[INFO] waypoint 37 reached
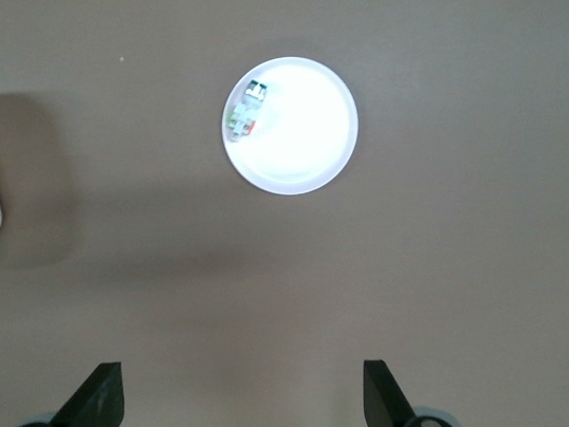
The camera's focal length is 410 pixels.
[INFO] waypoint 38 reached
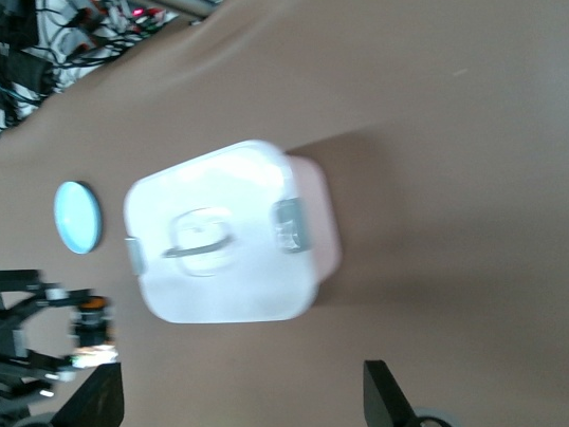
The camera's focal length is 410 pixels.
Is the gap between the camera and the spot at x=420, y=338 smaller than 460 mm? no
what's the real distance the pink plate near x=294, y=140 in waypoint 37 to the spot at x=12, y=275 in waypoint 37 485 mm
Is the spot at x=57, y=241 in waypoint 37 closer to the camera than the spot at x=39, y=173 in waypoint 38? yes
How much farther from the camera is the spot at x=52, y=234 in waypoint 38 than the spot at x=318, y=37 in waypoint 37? 571 mm
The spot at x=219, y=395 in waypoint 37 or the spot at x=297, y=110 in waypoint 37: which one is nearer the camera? the spot at x=297, y=110 in waypoint 37
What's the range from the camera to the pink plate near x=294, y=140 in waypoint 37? 579 mm
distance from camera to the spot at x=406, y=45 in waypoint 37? 556 mm
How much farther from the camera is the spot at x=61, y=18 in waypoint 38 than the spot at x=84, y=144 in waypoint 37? 367 mm
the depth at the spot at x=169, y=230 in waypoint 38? 623 mm
